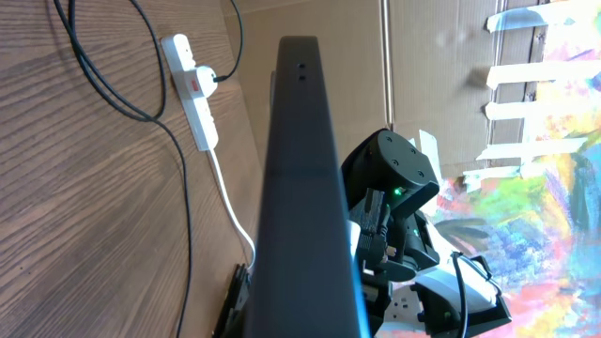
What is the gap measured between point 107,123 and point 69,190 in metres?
0.10

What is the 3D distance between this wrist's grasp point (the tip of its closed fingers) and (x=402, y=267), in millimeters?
224

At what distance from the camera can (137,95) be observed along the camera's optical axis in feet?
1.38

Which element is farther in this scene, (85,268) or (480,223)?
(480,223)

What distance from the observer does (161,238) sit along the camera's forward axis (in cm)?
43.1

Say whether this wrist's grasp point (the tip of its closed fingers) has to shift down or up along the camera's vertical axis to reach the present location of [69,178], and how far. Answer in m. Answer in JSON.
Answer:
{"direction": "up", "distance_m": 0.025}

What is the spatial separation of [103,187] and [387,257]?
0.31 metres

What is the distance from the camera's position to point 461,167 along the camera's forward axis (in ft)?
3.35

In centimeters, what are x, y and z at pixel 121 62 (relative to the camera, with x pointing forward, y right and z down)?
(39.5, -23.5, -14.0)

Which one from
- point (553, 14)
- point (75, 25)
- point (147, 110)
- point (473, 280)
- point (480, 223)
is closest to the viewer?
point (75, 25)

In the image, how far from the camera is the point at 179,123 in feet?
1.73

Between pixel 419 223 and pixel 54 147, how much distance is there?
37.4cm

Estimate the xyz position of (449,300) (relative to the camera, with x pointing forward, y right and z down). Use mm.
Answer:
(428, 209, 186)

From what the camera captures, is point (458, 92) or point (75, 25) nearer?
point (75, 25)

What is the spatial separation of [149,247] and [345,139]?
70.2cm

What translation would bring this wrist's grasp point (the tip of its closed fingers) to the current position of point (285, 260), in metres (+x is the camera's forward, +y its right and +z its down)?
(-0.043, -0.002, -0.018)

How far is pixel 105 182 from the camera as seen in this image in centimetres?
34.0

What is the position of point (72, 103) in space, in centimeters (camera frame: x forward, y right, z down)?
(31.0, -23.5, -6.8)

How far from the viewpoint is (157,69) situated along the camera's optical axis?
0.48 m

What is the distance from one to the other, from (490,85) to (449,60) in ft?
0.50

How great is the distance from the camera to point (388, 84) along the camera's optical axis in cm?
89.9

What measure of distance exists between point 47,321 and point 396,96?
898 mm

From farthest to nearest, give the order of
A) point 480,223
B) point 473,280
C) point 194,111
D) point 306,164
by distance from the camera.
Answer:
point 480,223, point 194,111, point 473,280, point 306,164

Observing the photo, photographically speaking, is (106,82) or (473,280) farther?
(473,280)

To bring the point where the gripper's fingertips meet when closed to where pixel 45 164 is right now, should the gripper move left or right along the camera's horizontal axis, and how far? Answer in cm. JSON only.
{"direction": "left", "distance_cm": 23.0}

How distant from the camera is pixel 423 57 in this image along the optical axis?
33.94 inches

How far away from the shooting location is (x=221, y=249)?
2.052ft
